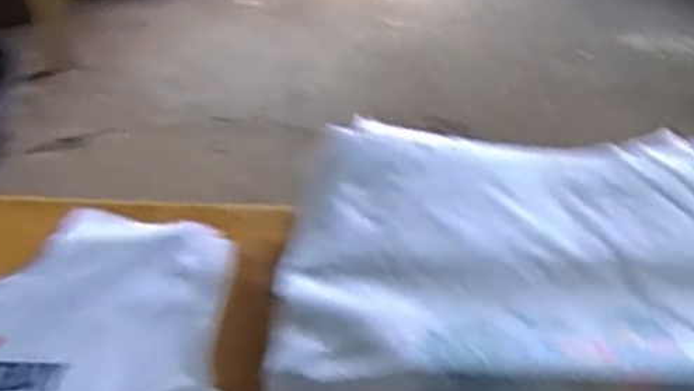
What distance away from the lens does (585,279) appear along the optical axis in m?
0.85

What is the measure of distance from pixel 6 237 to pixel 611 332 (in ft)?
2.16

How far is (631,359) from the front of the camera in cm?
75.2

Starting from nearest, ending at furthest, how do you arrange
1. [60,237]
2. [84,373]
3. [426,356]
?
1. [426,356]
2. [84,373]
3. [60,237]

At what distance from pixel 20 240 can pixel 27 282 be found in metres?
0.08

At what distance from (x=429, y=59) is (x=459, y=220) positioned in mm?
1775

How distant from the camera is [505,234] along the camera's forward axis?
88.3 centimetres

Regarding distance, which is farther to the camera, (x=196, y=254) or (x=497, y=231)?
(x=196, y=254)

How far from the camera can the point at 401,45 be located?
258.6 centimetres

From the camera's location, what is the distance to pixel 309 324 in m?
0.78

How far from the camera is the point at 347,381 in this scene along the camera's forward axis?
762 mm

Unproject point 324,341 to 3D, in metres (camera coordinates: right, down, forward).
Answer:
(-0.017, 0.131, 0.772)

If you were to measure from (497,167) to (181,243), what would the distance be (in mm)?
364

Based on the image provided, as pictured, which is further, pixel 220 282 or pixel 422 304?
pixel 220 282

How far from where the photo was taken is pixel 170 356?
88.3cm

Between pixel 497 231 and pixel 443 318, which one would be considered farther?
pixel 497 231

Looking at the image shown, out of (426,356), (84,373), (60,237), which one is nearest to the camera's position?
(426,356)

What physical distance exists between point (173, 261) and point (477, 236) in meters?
0.34

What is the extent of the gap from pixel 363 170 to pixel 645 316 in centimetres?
32.8

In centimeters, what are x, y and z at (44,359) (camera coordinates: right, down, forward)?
(-29.1, 16.1, 88.7)

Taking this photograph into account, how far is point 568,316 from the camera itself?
2.655 feet

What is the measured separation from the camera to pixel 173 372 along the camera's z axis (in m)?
0.87

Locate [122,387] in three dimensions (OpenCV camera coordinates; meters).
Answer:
(-0.211, 0.185, 0.860)
